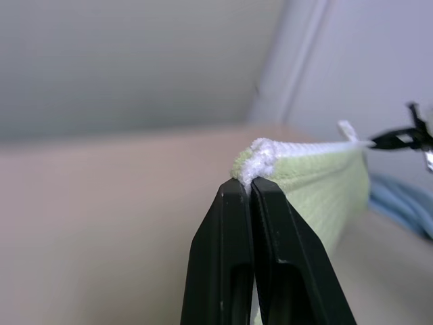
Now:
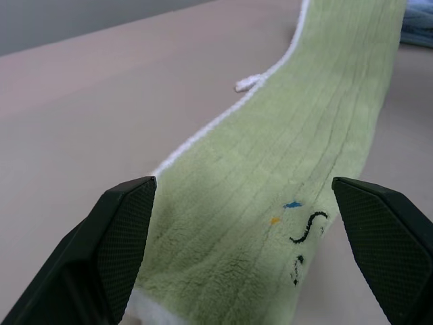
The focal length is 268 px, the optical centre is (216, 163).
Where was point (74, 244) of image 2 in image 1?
on the gripper
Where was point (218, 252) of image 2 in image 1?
out of view
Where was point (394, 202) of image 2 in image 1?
on the gripper
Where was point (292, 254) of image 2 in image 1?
out of view
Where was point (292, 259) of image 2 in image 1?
out of view
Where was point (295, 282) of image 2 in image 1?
out of view
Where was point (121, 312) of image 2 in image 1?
on the gripper
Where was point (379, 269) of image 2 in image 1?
on the gripper
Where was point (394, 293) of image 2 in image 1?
on the gripper
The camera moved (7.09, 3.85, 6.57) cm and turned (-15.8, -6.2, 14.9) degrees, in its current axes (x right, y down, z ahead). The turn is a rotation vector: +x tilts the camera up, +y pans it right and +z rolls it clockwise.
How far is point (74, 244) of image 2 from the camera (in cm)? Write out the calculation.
Same point in image 1: it moves with the camera, so can't triangulate
Depth by eye ≈ 6.0 cm
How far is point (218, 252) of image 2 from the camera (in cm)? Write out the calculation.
Same point in image 1: out of view, so can't triangulate
Depth by eye ≈ 12.3 cm
